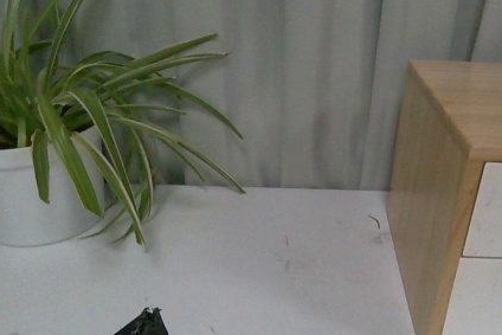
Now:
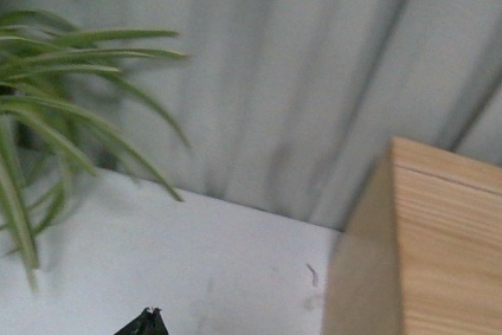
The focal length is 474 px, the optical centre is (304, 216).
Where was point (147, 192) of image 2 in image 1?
[213, 192]
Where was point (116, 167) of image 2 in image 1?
[184, 178]
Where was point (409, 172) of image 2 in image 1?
[430, 75]
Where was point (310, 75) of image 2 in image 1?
[329, 39]
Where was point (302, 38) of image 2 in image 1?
[315, 8]
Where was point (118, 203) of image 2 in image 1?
[192, 202]
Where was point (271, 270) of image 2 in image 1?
[337, 224]
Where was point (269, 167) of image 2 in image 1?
[313, 138]
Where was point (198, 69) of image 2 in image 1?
[237, 64]
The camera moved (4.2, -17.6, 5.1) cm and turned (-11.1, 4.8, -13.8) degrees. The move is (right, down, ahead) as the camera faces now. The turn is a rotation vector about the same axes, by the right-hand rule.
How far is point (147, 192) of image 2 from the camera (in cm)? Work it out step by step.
In image 1: (213, 192)
Lens distortion: small
Corrected for the turn = (213, 192) rotated by (11.1, -4.8, 13.8) degrees = (188, 70)
Shift in y = 70 - 192 = -122 px
Pixels from centre = 70 - 216 = -146 px
Depth = (focal length × move down - pixels from centre × move ahead) / shift = (474 × (-17.6) - (-146) × 5.1) / (-122) = (-8342.4 - (-744.6)) / (-122) = -7597.8 / (-122) = 62.3 cm
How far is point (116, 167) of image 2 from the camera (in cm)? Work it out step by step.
In image 1: (184, 178)
Lens distortion: small
Corrected for the turn = (184, 178) rotated by (11.1, -4.8, 13.8) degrees = (160, 47)
Shift in y = 47 - 167 = -120 px
Pixels from centre = 47 - 216 = -169 px
Depth = (focal length × move down - pixels from centre × move ahead) / shift = (474 × (-17.6) - (-169) × 5.1) / (-120) = (-8342.4 - (-861.9)) / (-120) = -7480.5 / (-120) = 62.3 cm
